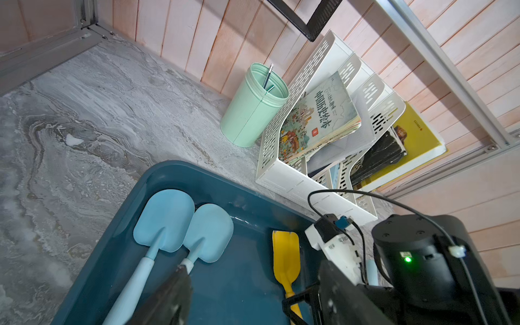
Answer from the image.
If we only count the gripper's forward direction, how far is the yellow shovel near <286, 241> from the fingertips?
A) 51.0 inches
B) 14.2 inches
C) 7.5 inches
D) 26.9 inches
C
What left-right shift would put the TCP in line with the yellow shovel near <286, 241>?
A) 2.3 inches left
B) 2.3 inches right
B
